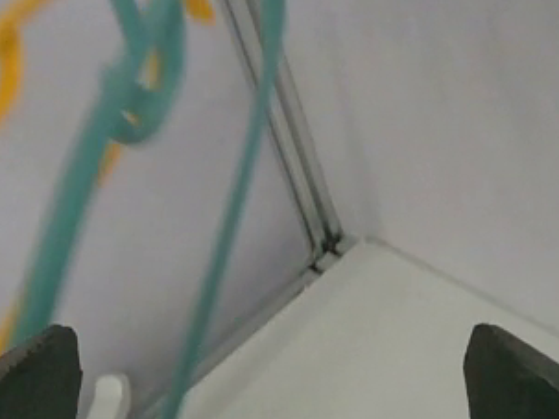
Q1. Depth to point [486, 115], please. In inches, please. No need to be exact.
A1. It's roughly 23 in from the lens.

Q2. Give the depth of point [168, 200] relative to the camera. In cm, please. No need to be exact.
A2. Looks like 75 cm.

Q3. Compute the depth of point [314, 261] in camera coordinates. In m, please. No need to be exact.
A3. 0.87 m from the camera.

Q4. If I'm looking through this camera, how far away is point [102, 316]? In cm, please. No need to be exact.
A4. It's roughly 75 cm from the lens.

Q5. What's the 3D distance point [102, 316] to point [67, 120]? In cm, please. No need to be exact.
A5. roughly 19 cm

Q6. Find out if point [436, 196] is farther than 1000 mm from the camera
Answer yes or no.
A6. No.

